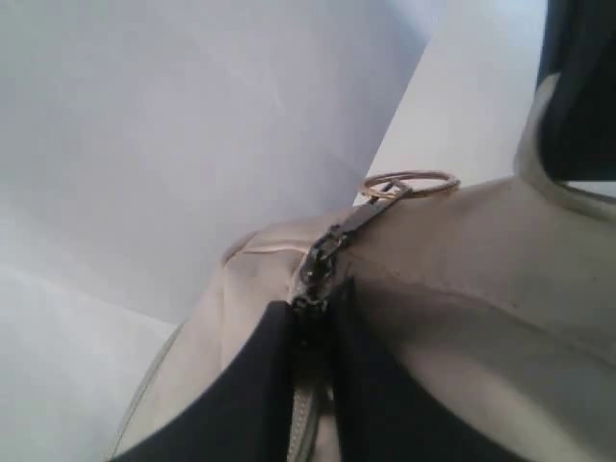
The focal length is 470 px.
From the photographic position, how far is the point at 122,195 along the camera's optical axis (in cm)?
39.1

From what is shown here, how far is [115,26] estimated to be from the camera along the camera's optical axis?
368mm

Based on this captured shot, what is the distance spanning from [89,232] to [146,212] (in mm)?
47

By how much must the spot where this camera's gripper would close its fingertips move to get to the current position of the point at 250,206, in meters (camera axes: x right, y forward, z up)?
(-0.057, 0.352, 0.035)

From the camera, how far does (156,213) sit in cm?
41.1

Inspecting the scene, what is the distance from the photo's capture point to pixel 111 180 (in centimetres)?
38.3

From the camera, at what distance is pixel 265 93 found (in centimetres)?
46.7

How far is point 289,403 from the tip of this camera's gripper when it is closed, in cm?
2.2

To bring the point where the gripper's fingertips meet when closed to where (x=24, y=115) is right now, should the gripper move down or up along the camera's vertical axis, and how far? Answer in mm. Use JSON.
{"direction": "up", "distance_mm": 98}

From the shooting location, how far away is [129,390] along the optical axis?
1.375 ft

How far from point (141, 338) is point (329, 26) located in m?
0.364

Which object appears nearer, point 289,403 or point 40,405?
point 289,403

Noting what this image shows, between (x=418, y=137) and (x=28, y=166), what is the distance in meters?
0.348

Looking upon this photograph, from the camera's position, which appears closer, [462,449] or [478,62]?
[462,449]

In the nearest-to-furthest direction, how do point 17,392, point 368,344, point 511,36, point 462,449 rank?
point 462,449 < point 368,344 < point 17,392 < point 511,36

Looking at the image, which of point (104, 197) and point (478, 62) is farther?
point (478, 62)

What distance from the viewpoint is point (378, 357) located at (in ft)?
0.289

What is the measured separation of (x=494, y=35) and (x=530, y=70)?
3.50 inches

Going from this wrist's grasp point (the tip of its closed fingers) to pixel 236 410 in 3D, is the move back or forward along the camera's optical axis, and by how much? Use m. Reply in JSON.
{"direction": "back", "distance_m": 0.048}

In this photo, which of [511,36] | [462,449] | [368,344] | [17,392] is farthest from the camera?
[511,36]

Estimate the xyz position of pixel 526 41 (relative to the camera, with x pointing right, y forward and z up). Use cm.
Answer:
(20.6, 44.7, 15.7)

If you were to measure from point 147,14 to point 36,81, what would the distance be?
0.332 feet

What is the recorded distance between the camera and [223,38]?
429 millimetres

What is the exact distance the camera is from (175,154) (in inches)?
16.32

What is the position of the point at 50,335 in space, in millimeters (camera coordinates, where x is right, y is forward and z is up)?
(-199, 372, -98)

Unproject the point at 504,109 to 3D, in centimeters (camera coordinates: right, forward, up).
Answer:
(17.4, 41.8, 8.8)
